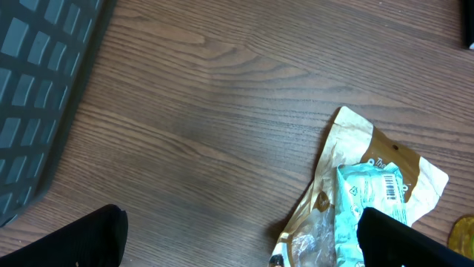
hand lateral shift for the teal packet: 13.1 centimeters to the right
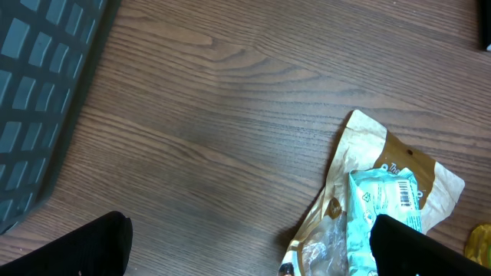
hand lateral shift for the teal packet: 13.1 centimeters to the right
